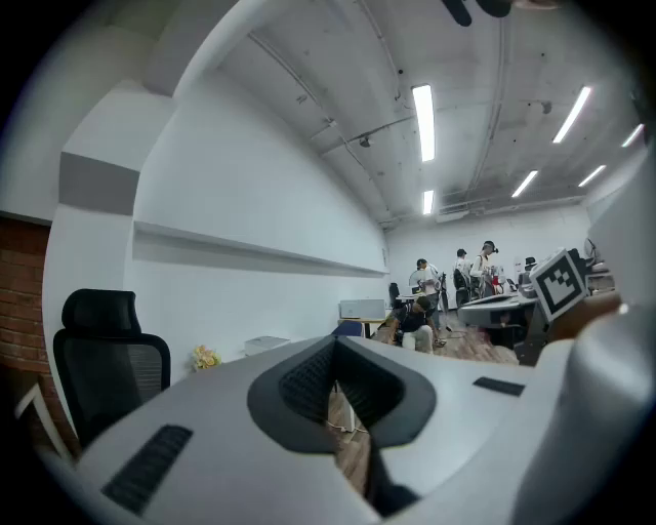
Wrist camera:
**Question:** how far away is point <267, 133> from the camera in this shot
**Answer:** Depth: 1.16 metres.

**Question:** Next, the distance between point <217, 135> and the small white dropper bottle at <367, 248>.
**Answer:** I'd need a view that shows the small white dropper bottle, and this one doesn't.

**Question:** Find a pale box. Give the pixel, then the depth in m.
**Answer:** <265, 345>, 0.82 metres

